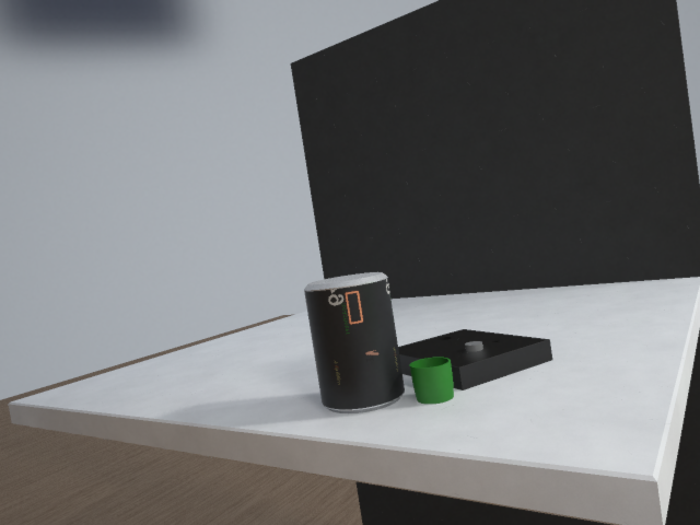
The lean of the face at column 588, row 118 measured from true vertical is 0 degrees.
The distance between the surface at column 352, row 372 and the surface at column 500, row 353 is 14.1 cm.
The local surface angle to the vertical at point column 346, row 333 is 0 degrees.
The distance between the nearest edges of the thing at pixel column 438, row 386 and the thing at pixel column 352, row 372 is 1.0 cm.
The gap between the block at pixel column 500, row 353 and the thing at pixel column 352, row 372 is 3.2 cm.
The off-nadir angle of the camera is 88 degrees.
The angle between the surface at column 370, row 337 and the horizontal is 90 degrees.
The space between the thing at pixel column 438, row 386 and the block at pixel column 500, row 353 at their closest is 0.9 cm.
